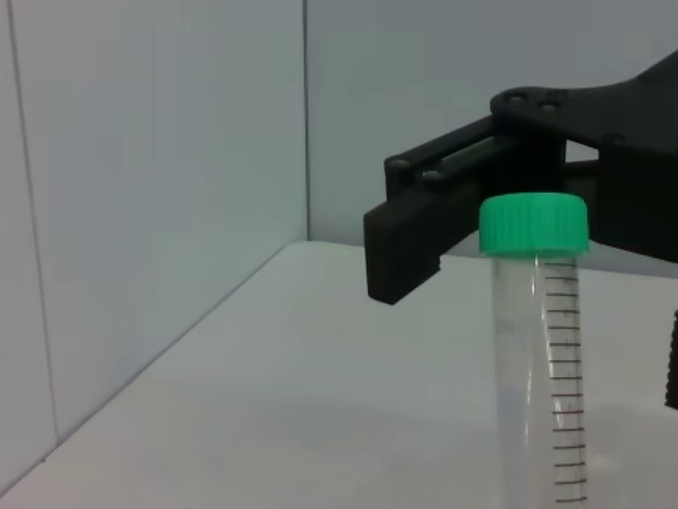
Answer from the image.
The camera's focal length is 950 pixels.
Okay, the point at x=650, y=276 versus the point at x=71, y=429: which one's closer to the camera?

point at x=71, y=429

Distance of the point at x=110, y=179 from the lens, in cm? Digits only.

55.9

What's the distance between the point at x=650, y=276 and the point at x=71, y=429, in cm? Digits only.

48.5

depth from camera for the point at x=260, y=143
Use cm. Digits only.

75.8

